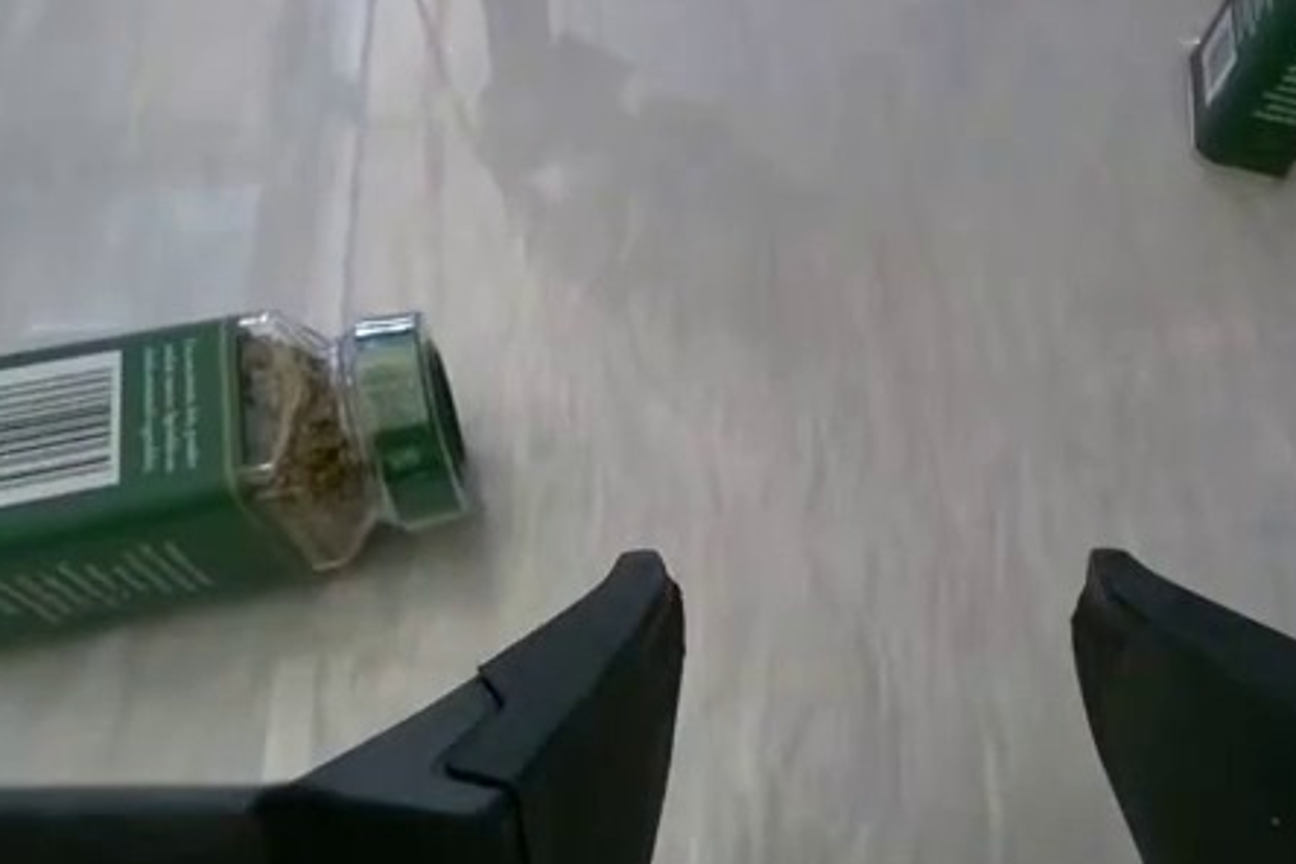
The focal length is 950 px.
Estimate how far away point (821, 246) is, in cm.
26.6
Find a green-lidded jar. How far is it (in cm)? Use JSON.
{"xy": [115, 477], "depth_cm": 16.3}
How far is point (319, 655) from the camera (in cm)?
19.4
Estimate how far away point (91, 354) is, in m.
0.174
